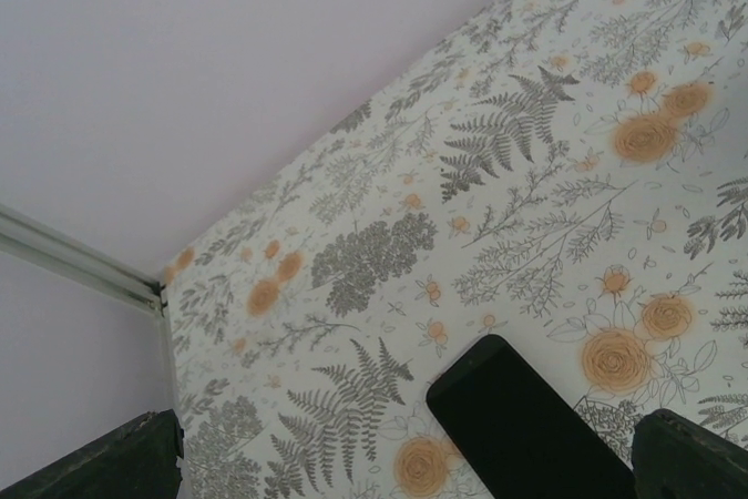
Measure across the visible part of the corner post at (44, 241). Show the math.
True size ≈ 3.9 cm
Opposite edges: (34, 263), (50, 229)
Size in the image = sqrt((50 - 34)^2 + (263 - 229)^2) = 38 px
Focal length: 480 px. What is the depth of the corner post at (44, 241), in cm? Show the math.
Distance = focal length * true size / size in the image = 480 * 3.9 / 38 = 49.3 cm
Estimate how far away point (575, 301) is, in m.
0.327
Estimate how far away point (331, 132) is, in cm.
54.9
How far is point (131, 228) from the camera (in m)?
0.554
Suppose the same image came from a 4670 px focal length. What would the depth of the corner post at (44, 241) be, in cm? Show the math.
Distance = focal length * true size / size in the image = 4670 * 3.9 / 38 = 479.3 cm
